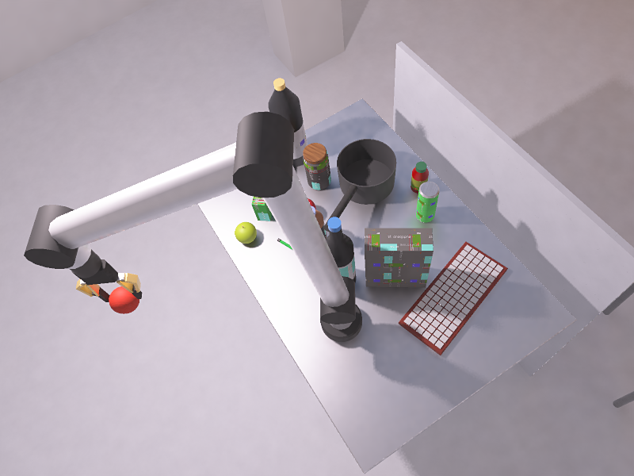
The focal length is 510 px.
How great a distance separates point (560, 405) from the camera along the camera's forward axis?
6.546 feet

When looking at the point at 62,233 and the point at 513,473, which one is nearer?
the point at 62,233

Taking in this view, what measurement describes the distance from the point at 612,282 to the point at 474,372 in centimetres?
43.5

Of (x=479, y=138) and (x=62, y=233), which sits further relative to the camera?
(x=479, y=138)

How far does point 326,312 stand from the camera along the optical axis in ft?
3.773

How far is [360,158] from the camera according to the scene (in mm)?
1562

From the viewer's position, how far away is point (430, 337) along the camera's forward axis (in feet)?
4.166

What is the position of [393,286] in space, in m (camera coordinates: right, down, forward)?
(0.204, 0.130, 1.359)

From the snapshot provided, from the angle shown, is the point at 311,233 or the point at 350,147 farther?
the point at 350,147

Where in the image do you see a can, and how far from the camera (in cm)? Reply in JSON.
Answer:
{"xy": [427, 201], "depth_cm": 134.8}

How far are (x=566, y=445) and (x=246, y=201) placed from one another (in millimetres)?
1512

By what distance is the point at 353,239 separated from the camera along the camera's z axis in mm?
1445

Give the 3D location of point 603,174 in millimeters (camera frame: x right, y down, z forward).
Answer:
(1392, -306, 2474)

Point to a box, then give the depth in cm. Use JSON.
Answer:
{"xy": [398, 256], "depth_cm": 120.2}

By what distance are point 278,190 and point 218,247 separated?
6.027ft

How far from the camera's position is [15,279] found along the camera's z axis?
2529mm

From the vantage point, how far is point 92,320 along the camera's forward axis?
7.806 ft

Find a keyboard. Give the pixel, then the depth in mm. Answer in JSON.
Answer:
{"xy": [452, 297], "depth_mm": 1317}

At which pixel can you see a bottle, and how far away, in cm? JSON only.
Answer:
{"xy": [418, 176], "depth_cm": 143.0}

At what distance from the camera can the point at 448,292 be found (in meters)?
1.322

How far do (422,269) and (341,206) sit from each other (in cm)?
27.8
